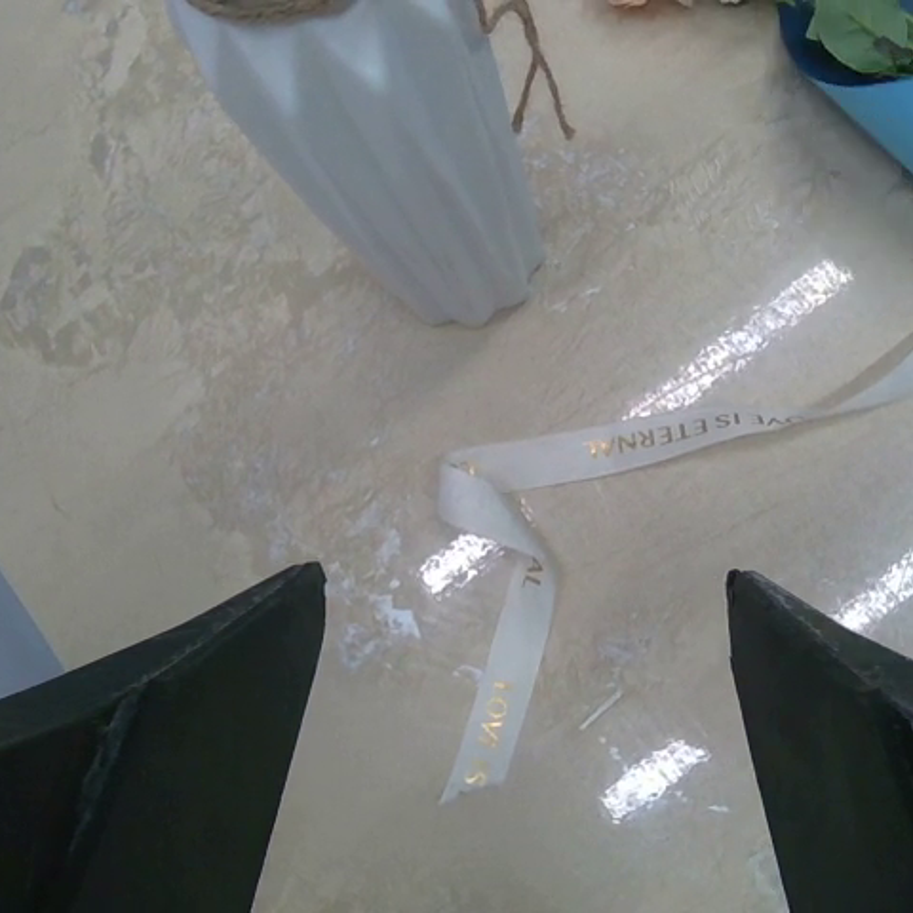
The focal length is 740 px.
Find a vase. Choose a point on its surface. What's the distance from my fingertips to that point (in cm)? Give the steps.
Where the fingertips would meet: pixel (522, 585), depth ≈ 14.8 cm
Vase: pixel (371, 103), depth ≈ 18.8 cm
Forward = object depth - fingertip depth = 18.8 - 14.8 = 4.0 cm
Right of the fingertips ≈ -4.1 cm
Down from the fingertips ≈ -11.6 cm
Straight-line distance = sqrt(forward^2 + right^2 + down^2) = sqrt(4.0^2 + (-4.1)^2 + (-11.6)^2) = 12.9 cm
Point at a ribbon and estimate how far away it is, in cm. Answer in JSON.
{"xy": [478, 474], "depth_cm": 36.7}
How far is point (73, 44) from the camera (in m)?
0.409
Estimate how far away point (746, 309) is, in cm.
36.5
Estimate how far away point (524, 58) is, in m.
0.388
